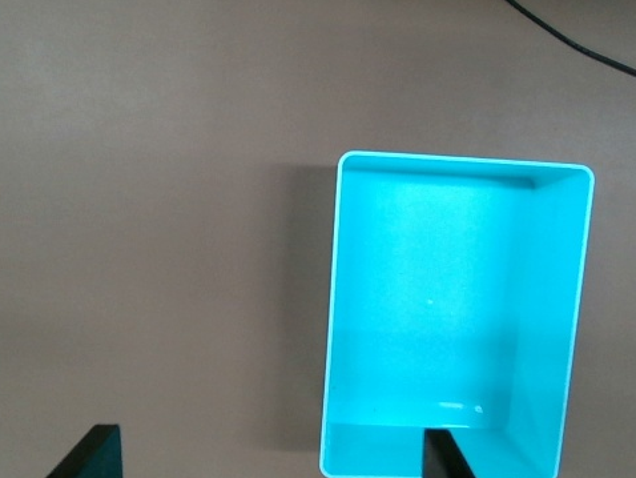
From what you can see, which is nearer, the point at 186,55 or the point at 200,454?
the point at 186,55

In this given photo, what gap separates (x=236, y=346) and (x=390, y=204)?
0.24 metres

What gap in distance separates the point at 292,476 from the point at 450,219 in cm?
35.7

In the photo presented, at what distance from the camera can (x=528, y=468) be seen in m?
0.53

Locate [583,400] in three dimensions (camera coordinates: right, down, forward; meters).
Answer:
(0.319, 0.194, 0.615)

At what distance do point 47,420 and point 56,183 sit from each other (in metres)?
0.28

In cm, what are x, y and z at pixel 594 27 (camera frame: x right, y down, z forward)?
(30.3, -23.3, 57.0)

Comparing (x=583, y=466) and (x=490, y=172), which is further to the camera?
(x=583, y=466)

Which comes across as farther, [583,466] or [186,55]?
[583,466]

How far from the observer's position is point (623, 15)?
570 mm

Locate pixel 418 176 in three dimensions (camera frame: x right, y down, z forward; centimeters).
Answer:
(11.2, -7.0, 57.8)

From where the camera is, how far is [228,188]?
0.57m

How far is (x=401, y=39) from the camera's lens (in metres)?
0.56

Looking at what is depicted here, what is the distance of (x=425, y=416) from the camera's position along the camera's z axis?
60.6 centimetres

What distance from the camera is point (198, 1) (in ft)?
1.80

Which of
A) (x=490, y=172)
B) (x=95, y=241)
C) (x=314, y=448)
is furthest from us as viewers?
(x=314, y=448)

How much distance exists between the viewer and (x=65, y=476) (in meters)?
0.12

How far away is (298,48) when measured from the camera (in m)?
0.56

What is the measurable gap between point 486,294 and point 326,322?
0.19 meters

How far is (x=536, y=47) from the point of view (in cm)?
57.0

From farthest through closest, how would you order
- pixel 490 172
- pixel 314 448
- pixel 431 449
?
pixel 314 448, pixel 490 172, pixel 431 449

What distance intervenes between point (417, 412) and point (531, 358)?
0.14m

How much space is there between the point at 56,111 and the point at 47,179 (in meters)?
0.07
